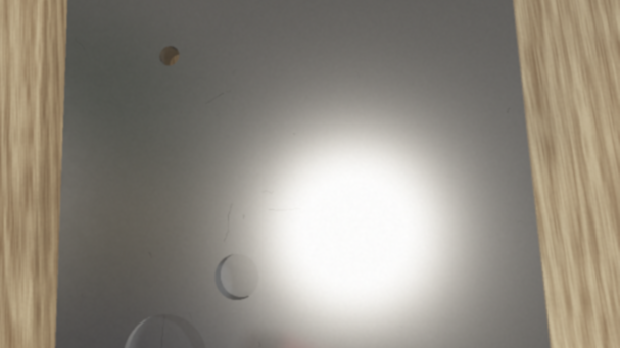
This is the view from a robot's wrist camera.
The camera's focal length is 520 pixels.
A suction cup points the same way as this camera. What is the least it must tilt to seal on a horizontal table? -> 8°
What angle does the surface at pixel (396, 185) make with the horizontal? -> 0°
